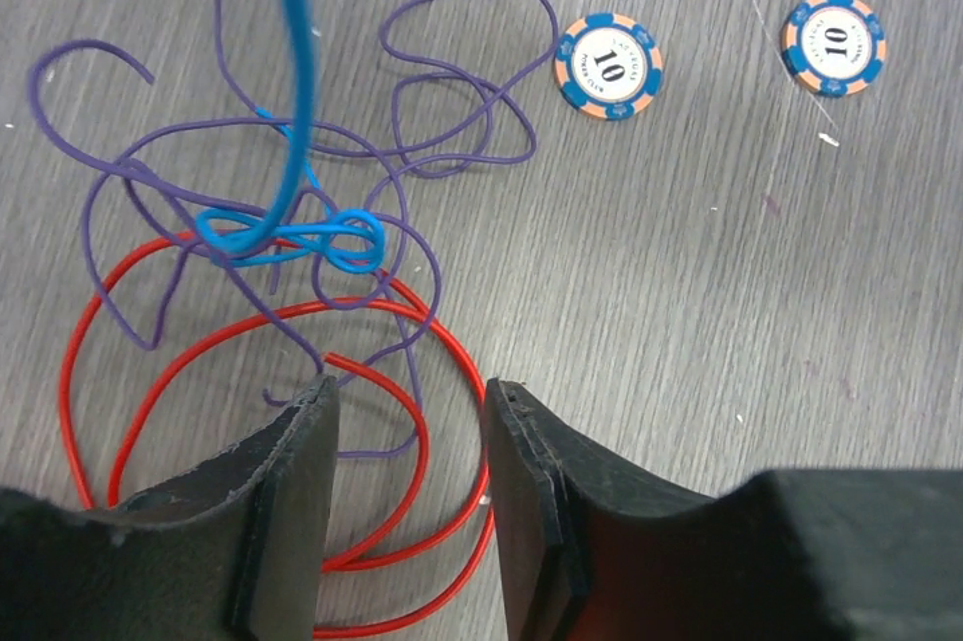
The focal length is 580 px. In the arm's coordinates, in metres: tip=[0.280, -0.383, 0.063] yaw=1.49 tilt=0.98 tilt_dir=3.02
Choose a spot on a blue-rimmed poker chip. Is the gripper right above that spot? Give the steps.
Blue-rimmed poker chip: at (832, 36)
Spot straight below the gripper: (414, 390)
Error right in the picture ≈ 0.160 m
Error up in the picture ≈ 0.133 m
Picture right, in the arm's axes = (cos(yaw), sin(yaw)) = (cos(1.49), sin(1.49)) = (0.081, 0.997)
Picture up, in the arm's axes = (-sin(yaw), cos(yaw)) = (-0.997, 0.081)
Move = error right × picture right + error up × picture up = 0.160 × (0.081, 0.997) + 0.133 × (-0.997, 0.081) = (-0.120, 0.170) m
New position = tip + move = (0.280, -0.383) + (-0.120, 0.170) = (0.160, -0.213) m
Distance to move = √((-0.120)² + 0.170²) = 0.208 m
Lined up (within 0.02 m)? 0.208 ≥ 0.02, so no
